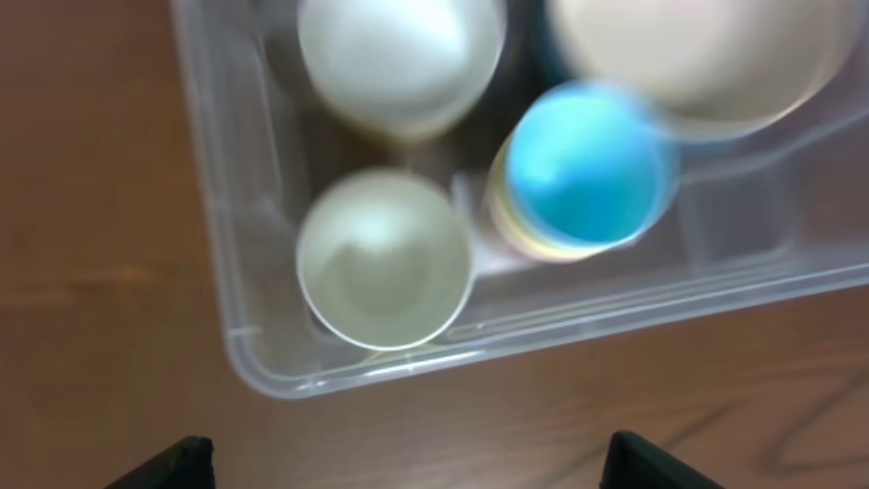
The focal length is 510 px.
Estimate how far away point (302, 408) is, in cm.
33.8
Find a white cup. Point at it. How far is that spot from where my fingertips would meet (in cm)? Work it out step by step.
Where the fingertips would meet: pixel (393, 460), depth ~ 9.5 cm
White cup: pixel (383, 254), depth ~ 22.0 cm
Ahead = object depth - fingertip depth = 22.0 - 9.5 = 12.5 cm
Right of the fingertips ~ -0.6 cm
Down from the fingertips ~ -4.5 cm
Distance = sqrt(ahead**2 + right**2 + down**2) = sqrt(12.5**2 + (-0.6)**2 + (-4.5)**2) = 13.3 cm
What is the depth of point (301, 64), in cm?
35.0
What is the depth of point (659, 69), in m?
0.350
